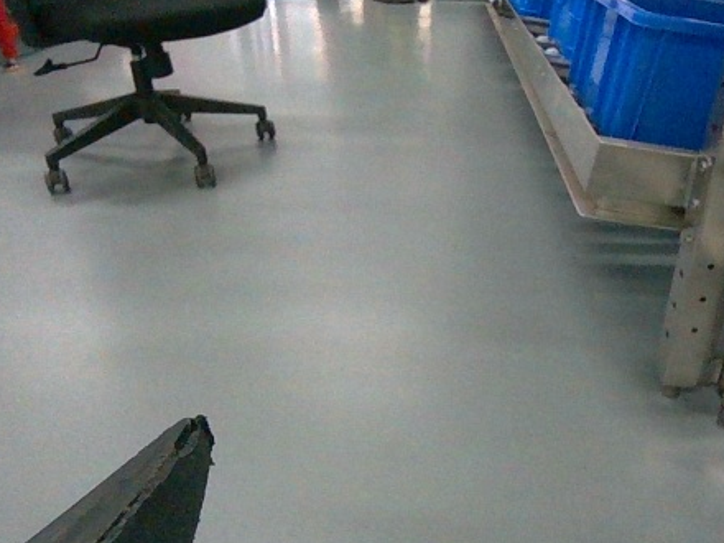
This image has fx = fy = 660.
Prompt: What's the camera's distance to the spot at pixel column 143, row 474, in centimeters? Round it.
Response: approx. 9 centimeters

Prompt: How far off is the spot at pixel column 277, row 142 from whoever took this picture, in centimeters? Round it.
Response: approx. 202 centimeters

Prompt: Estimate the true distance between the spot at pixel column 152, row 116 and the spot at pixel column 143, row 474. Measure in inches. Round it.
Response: approx. 74 inches

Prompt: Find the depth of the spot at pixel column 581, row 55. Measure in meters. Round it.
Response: approx. 1.07 meters

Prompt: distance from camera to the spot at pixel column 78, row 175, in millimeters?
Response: approx. 1830 millimeters

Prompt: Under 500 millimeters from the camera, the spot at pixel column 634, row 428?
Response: no

